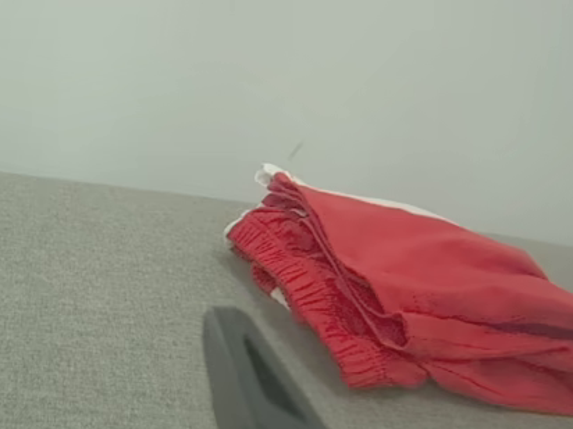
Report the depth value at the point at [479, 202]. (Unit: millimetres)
758 millimetres or so.
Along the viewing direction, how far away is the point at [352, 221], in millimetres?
Maybe 368 millimetres.
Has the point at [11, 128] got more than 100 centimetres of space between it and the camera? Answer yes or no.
no
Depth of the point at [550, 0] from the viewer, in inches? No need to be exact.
27 inches from the camera.
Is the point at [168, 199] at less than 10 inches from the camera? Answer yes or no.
no
